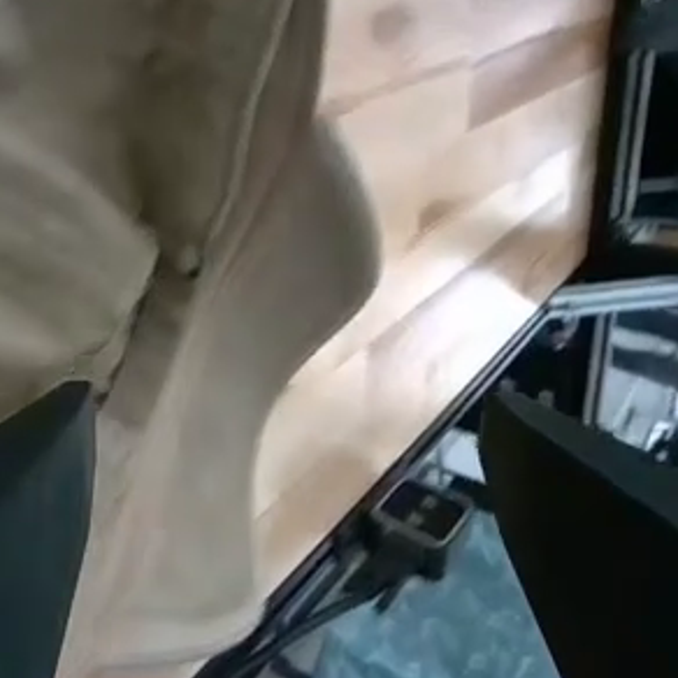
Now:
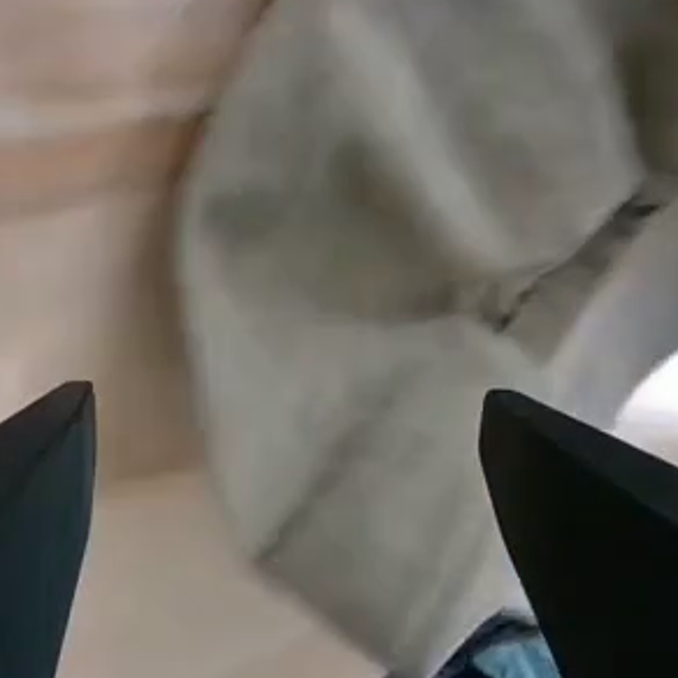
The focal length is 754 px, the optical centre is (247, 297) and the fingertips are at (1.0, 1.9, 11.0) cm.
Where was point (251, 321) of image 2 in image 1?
out of view
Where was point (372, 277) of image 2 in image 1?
out of view
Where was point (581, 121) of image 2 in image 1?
[77, 222]
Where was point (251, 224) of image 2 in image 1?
out of view
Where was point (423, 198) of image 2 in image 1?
out of view
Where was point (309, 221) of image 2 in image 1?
out of view
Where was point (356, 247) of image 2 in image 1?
out of view
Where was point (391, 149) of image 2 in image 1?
out of view
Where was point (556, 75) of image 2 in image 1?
[35, 192]
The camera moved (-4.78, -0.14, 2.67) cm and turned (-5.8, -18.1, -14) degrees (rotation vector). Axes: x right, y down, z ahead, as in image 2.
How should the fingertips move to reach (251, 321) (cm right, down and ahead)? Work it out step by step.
Same point in image 1: out of view, so can't triangulate
Depth ≈ 15.1 cm
Right of the camera = (x − centre x) × depth ÷ focal length = (251 − 247) × 15.1 ÷ 754 = 0.1 cm
Down from the camera = (y − centre y) × depth ÷ focal length = (321 − 297) × 15.1 ÷ 754 = 0.5 cm
From the fingertips = (right, down, depth) − fingertips = (0.1, 0.5, 15.1) − (1.0, 1.9, 11.0) = (-0.9, -1.4, 4.1) cm
If I closed now, would that point be between the fingertips? no
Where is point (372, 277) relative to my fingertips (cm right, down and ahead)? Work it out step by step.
Same point in image 1: out of view, so can't triangulate
Depth ≈ 16.2 cm
Right of the camera = (x − centre x) × depth ÷ focal length = (372 − 247) × 16.2 ÷ 754 = 2.7 cm
Down from the camera = (y − centre y) × depth ÷ focal length = (277 − 297) × 16.2 ÷ 754 = -0.4 cm
From the fingertips = (right, down, depth) − fingertips = (2.7, -0.4, 16.2) − (1.0, 1.9, 11.0) = (1.7, -2.3, 5.2) cm
If I closed now, would that point be between the fingertips? no
